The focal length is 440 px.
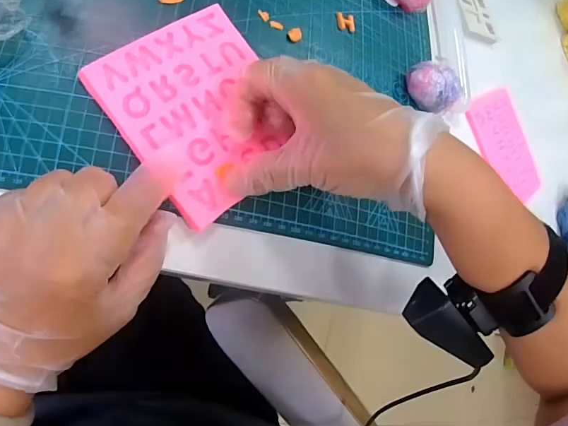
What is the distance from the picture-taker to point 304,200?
285 mm

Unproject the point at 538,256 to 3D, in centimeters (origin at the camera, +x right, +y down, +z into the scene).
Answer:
(14.1, 1.9, 20.9)

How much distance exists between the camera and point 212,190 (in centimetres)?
24.4

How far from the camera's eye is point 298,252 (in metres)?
0.281

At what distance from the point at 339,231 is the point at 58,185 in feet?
0.604

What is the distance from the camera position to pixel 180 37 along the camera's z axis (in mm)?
252

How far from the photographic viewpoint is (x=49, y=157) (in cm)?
21.0

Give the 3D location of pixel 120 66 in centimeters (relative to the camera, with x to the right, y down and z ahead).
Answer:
(-9.2, -8.8, 23.1)

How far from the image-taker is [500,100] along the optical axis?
43.2 centimetres

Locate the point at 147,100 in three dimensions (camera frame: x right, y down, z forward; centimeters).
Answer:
(-7.6, -6.6, 23.5)

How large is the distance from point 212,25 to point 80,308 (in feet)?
0.639

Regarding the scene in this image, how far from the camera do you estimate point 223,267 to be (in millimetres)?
250

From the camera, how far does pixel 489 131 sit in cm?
41.3

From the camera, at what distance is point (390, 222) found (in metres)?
0.323

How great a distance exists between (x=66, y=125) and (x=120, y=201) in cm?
7.1
